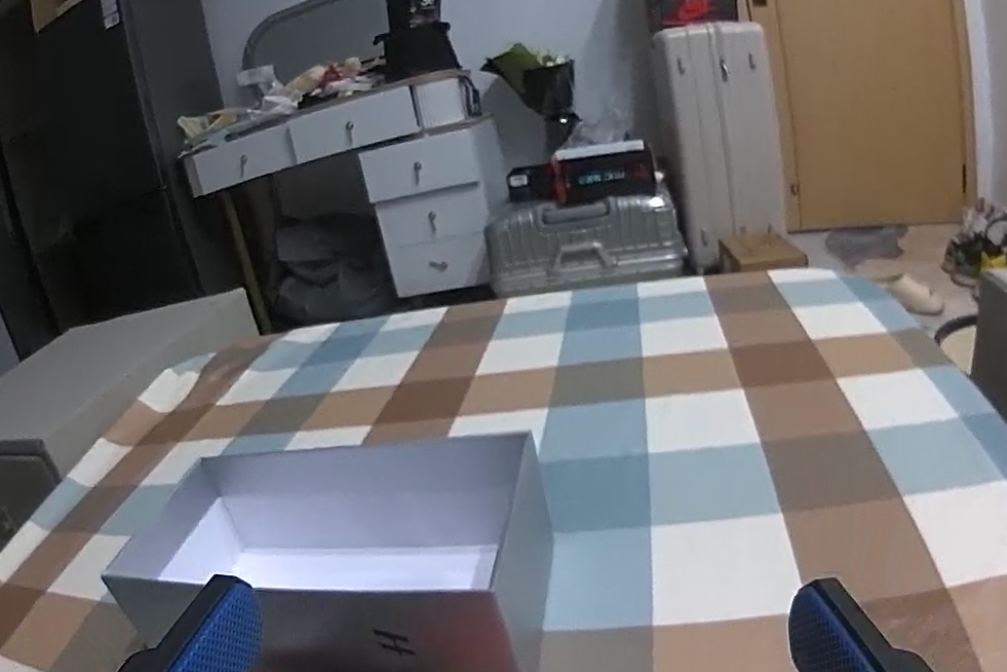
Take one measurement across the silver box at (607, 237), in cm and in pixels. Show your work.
Actual span ~ 46.1 cm
Endpoints: (489, 252), (679, 229)
Span in the image = sqrt((679 - 489)**2 + (252 - 229)**2) = 191 px
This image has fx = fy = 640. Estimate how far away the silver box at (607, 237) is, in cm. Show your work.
Depth = focal length * actual span / span in the image = 640 * 46.1 / 191 = 154.5 cm
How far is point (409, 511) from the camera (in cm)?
29.6
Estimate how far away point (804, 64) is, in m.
1.77
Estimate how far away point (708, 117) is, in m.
1.47
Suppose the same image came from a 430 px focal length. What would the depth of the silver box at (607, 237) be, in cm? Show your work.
Depth = focal length * actual span / span in the image = 430 * 46.1 / 191 = 103.8 cm
